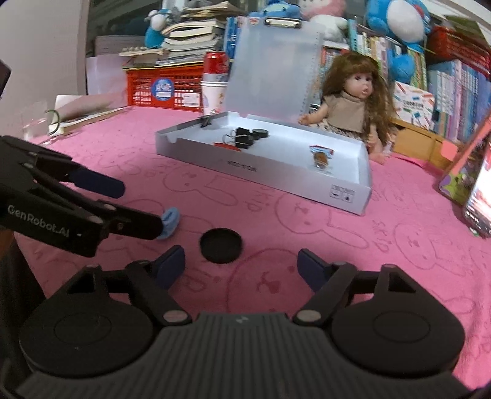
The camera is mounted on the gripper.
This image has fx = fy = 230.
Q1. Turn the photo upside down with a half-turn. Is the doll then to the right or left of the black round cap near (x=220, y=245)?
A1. Left

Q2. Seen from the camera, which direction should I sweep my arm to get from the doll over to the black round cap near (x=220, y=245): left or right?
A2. Left

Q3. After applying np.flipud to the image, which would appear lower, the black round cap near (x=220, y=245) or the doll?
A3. The doll

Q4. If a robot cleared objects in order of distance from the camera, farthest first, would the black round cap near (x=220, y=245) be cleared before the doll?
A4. No

